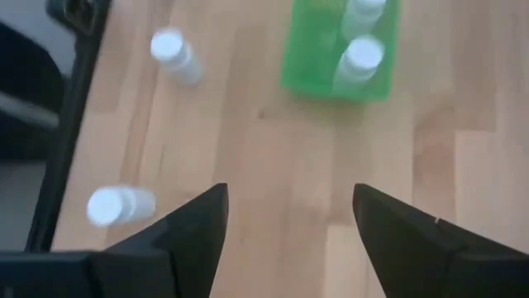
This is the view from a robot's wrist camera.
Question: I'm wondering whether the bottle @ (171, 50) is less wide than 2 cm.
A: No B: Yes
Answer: A

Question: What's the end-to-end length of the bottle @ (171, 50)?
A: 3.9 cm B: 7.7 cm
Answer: B

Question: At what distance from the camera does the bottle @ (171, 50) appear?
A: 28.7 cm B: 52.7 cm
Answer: A

